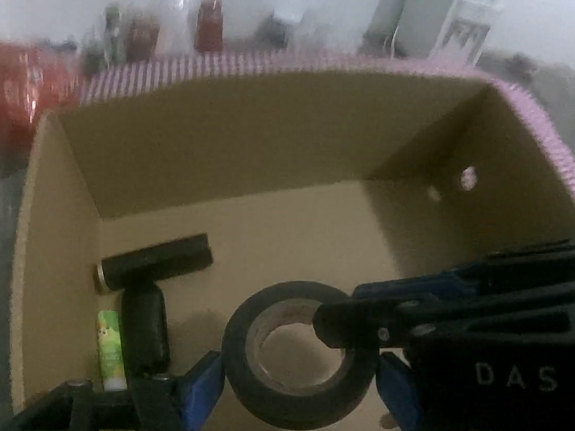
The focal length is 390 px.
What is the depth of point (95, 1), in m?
0.895
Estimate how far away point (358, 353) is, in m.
0.125
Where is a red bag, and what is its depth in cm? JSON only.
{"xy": [12, 86], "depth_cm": 58.5}
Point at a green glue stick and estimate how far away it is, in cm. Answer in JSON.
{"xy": [111, 350], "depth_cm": 19.5}
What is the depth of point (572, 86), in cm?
161.9
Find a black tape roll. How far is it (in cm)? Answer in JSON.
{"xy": [297, 402], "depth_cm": 11.9}
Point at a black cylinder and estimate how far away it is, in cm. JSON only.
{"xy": [157, 262], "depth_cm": 22.4}
